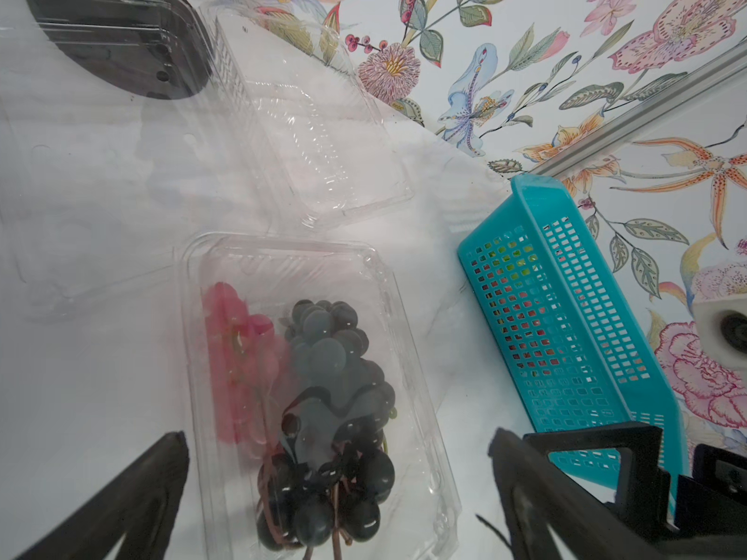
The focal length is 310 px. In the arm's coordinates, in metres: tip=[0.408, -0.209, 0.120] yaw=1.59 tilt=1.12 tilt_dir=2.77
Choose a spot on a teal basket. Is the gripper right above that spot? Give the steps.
Teal basket: pixel (583, 366)
Going straight down, the gripper lands at: (220, 456)
Gap right in the image ≈ 0.316 m
Gap up in the image ≈ 0.072 m
Image right, in the arm's axes = (cos(yaw), sin(yaw)) = (cos(1.59), sin(1.59)) = (-0.019, 1.000)
Image up, in the arm's axes = (-sin(yaw), cos(yaw)) = (-1.000, -0.019)
Move = gap right × image right + gap up × image up = 0.316 × (-0.019, 1.000) + 0.072 × (-1.000, -0.019) = (-0.078, 0.315) m
New position = tip + move = (0.408, -0.209) + (-0.078, 0.315) = (0.330, 0.106) m
Length of the move = √((-0.078)² + 0.315²) = 0.325 m
Lined up (within 0.02 m)? 0.325 ≥ 0.02, so no
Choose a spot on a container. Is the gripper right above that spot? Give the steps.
Container: pixel (262, 273)
Going straight down, the gripper lands at: (220, 456)
Gap right in the image ≈ 0.010 m
Gap up in the image ≈ 0.108 m
Image right, in the arm's axes = (cos(yaw), sin(yaw)) = (cos(1.59), sin(1.59)) = (-0.019, 1.000)
Image up, in the arm's axes = (-sin(yaw), cos(yaw)) = (-1.000, -0.019)
Move = gap right × image right + gap up × image up = 0.010 × (-0.019, 1.000) + 0.108 × (-1.000, -0.019) = (-0.108, 0.008) m
New position = tip + move = (0.408, -0.209) + (-0.108, 0.008) = (0.300, -0.201) m
Length of the move = √((-0.108)² + 0.008²) = 0.108 m
Lined up (within 0.02 m)? 0.108 ≥ 0.02, so no
